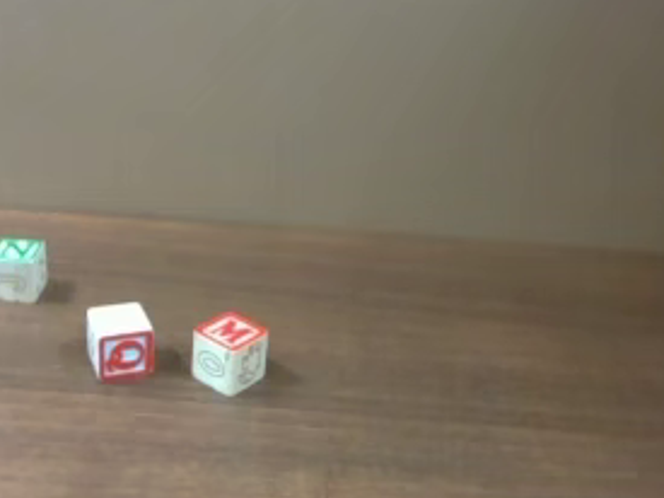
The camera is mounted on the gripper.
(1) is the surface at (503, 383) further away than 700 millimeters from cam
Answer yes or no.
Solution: No
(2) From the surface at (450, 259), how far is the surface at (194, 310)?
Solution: Approx. 218 millimeters
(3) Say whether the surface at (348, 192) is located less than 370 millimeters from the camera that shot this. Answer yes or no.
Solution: No
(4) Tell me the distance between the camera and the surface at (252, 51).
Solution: Approx. 577 millimeters
